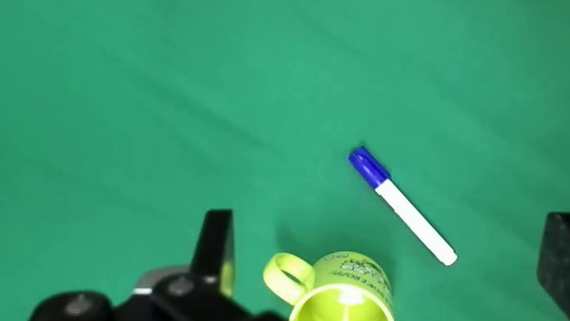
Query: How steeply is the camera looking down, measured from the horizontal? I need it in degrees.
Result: 78
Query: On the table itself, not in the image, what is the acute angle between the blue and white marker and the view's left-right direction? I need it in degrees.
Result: 47
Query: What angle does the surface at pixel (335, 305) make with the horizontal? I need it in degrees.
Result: 7
